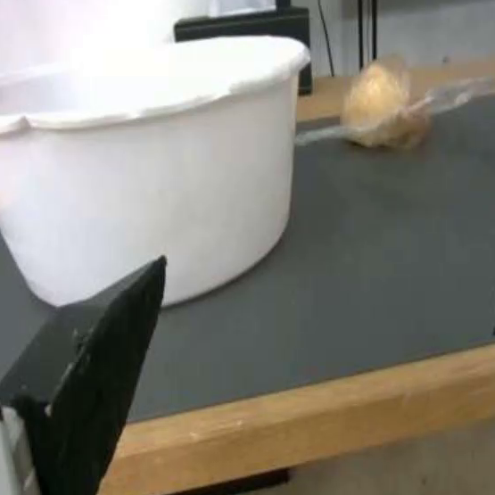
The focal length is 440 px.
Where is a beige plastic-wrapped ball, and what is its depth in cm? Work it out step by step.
Location: (375, 115)
Endpoints: (344, 126), (412, 95)
Size in pixels = √((412 - 344)² + (126 - 95)²) = 75 px
Actual size ≈ 7.0 cm
Distance = focal length × actual size / size in pixels = 440 × 7.0 / 75 = 41.1 cm
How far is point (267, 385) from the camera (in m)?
0.207
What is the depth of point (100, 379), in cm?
9.2
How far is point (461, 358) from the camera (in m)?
0.211
